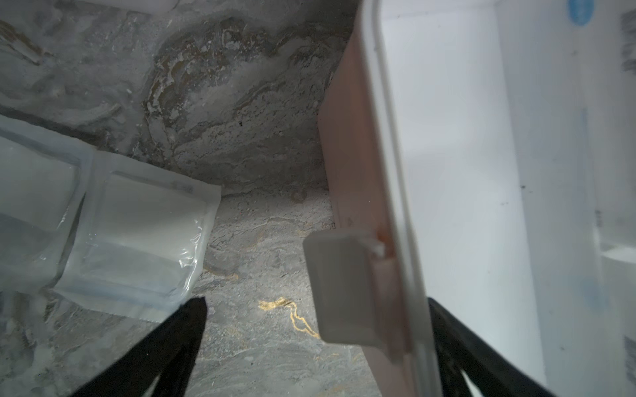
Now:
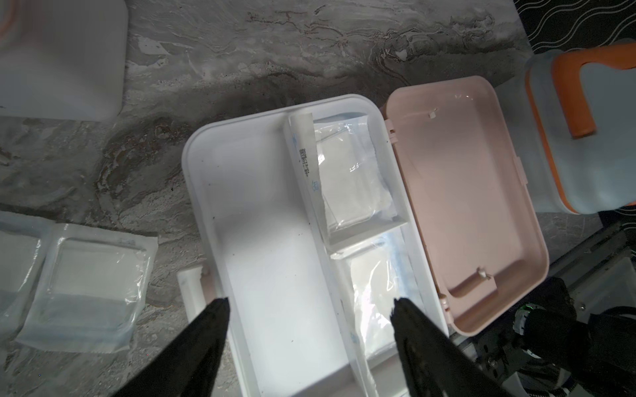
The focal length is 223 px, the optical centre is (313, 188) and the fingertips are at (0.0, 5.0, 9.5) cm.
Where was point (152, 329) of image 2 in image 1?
[210, 301]
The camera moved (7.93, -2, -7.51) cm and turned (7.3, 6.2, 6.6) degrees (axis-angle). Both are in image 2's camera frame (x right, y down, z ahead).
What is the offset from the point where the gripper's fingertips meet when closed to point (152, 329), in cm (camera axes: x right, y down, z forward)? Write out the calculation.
Same point in image 1: (210, 301)
Lens distortion: small
Without the rotation = (210, 301) rotated by (-7.3, -6.2, -6.6) degrees = (186, 362)
Parallax in x = 186 - 152 = 34 px
Pixels from centre = 186 - 313 = -127 px
Depth = (focal length * move right - pixels from centre * move ahead) / parallax = (223 * 7.93 - (-127) * (-7.51)) / 34 = (1768.39 - 953.77) / 34 = 814.62 / 34 = 24.0 cm
Right of the camera ~ -17.3 cm
Down from the camera ~ 14.3 cm
From the fingertips = (right, down, depth) - fingertips = (-17.3, 14.3, 24.0) - (0.0, 5.0, 9.5) = (-17.3, 9.3, 14.5) cm
Between the fingers? no
